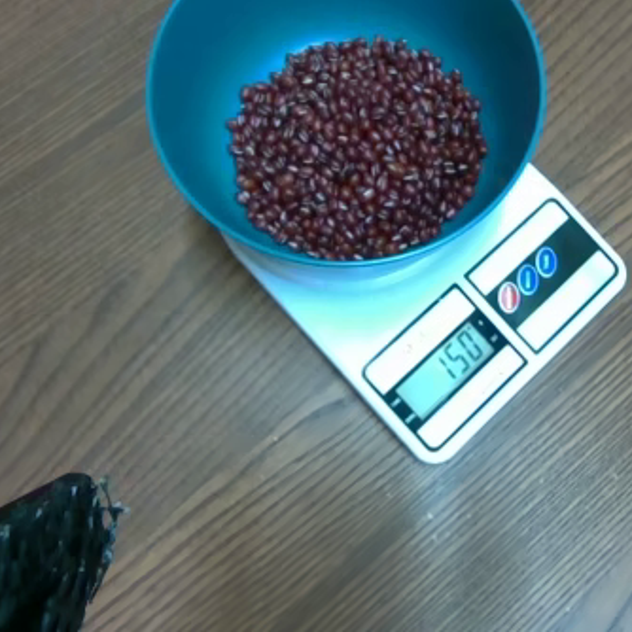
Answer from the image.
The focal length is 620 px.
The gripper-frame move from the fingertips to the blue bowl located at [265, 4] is 3 inches left, 3 inches up and 10 inches forward.
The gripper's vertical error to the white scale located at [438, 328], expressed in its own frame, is 3 inches down.
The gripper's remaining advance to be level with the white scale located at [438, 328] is 8 inches.
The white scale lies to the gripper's right.
